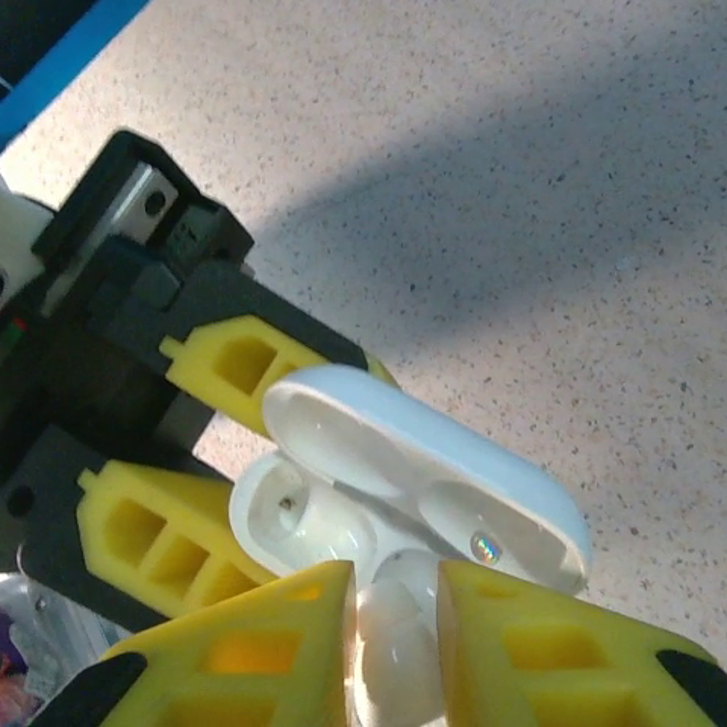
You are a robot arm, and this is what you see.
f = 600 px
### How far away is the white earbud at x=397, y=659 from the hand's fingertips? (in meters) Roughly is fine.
approx. 0.01 metres

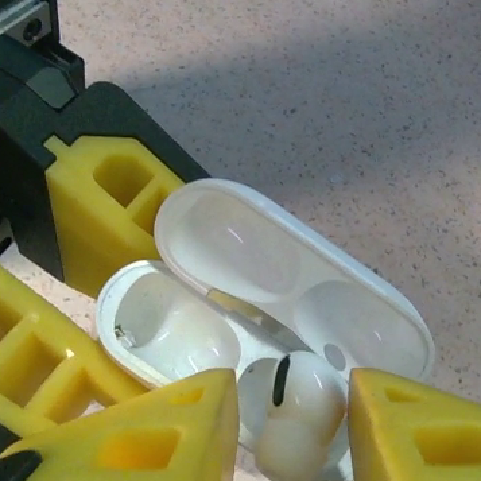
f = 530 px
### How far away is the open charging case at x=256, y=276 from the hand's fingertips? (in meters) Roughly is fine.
approx. 0.02 metres

